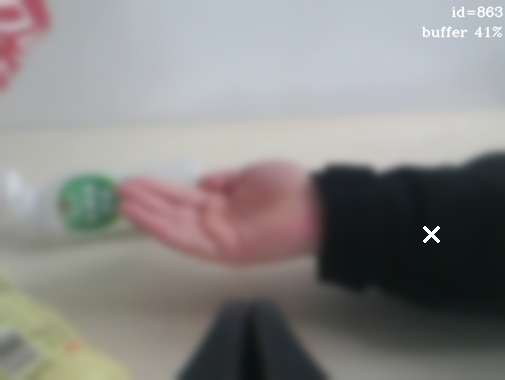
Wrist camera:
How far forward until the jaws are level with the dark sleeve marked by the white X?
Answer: 15.5 cm.
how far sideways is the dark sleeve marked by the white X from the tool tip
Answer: 11.5 cm right.
